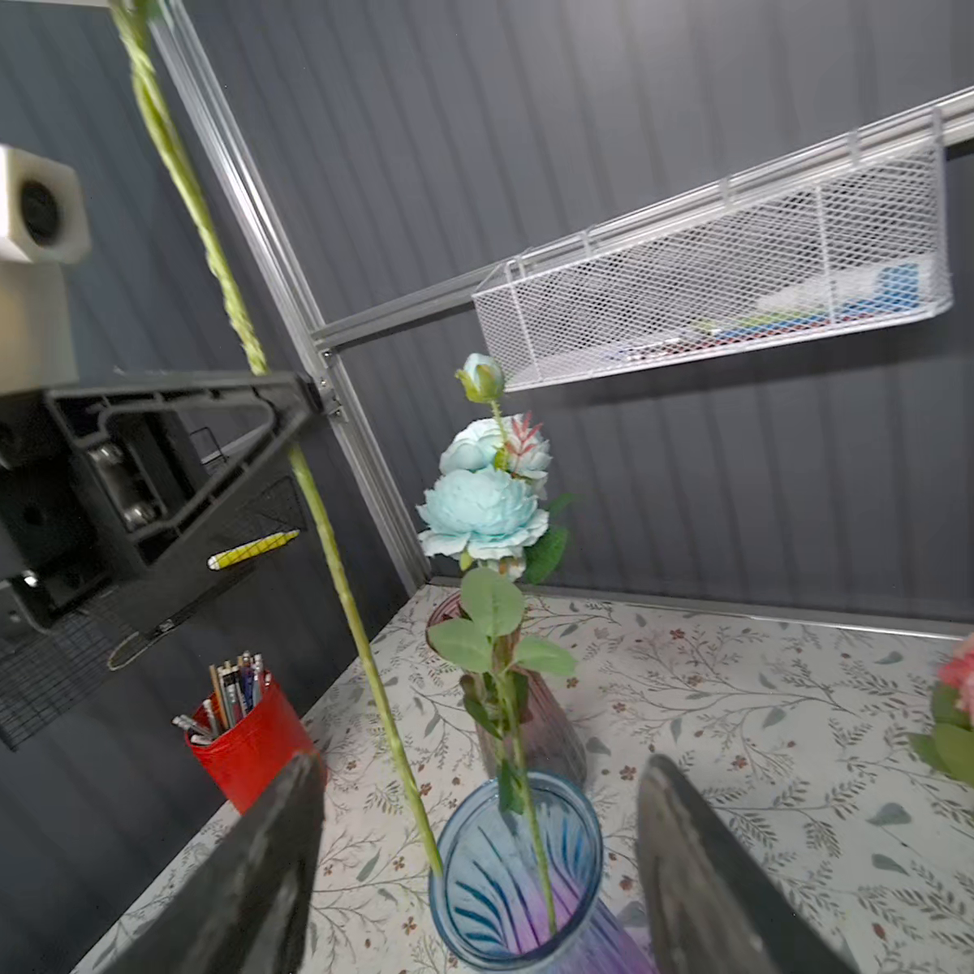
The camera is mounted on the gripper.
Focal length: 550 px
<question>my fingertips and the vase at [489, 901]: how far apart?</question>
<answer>approximately 28.1 cm</answer>
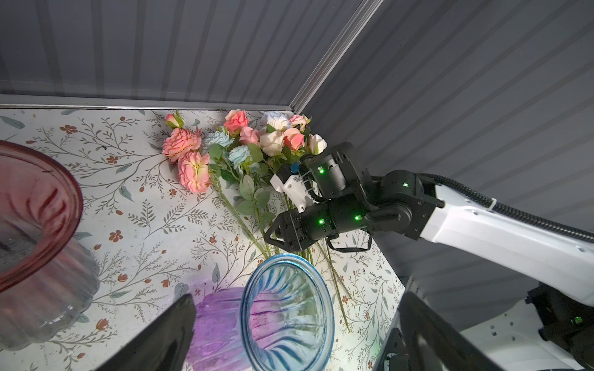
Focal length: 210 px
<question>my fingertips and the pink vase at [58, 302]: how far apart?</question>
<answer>approximately 25.2 cm</answer>
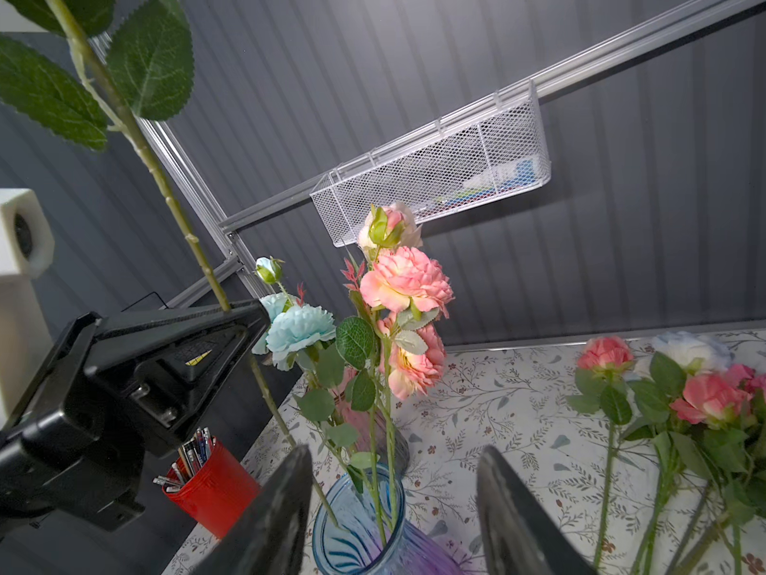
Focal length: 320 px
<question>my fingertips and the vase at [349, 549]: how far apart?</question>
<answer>approximately 30.8 cm</answer>
